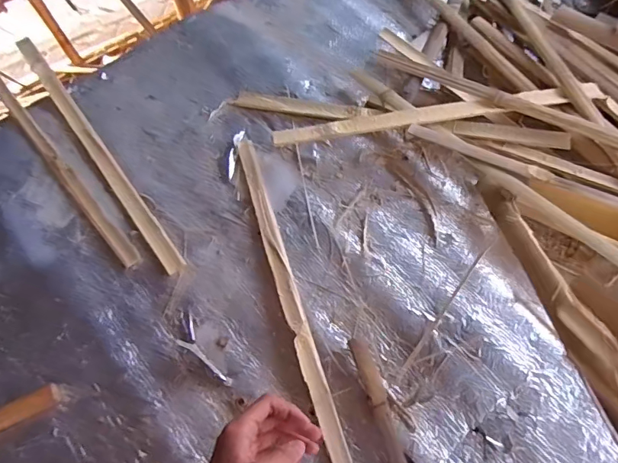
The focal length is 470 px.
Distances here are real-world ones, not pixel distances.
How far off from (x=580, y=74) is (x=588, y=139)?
0.438 feet

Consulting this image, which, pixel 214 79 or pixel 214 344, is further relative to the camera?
pixel 214 79

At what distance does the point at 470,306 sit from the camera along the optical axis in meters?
0.591

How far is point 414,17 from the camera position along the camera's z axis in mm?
852

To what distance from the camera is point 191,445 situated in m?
0.537

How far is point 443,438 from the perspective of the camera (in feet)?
1.737

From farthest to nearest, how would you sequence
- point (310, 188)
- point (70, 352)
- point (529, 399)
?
1. point (310, 188)
2. point (70, 352)
3. point (529, 399)

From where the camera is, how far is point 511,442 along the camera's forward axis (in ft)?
1.685

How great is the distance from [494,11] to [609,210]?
16.98 inches

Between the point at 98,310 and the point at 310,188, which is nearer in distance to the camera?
the point at 98,310

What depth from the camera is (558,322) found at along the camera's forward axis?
0.447 meters

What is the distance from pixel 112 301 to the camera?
62.2cm

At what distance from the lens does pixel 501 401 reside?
0.536 meters

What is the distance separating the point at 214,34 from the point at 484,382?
70.9 centimetres

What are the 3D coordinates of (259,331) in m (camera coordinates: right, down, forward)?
(-0.062, 0.127, 0.597)

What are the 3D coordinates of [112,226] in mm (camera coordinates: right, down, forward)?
(-267, -5, 666)

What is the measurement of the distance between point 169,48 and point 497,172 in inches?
22.64

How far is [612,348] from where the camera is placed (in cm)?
39.6

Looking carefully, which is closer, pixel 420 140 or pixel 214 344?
pixel 214 344

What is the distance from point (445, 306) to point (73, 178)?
55.0cm

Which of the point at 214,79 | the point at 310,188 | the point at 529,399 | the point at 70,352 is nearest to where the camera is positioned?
the point at 529,399

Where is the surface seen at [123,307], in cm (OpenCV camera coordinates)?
(-23.7, 9.8, 62.0)

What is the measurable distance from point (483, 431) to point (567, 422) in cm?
9.7
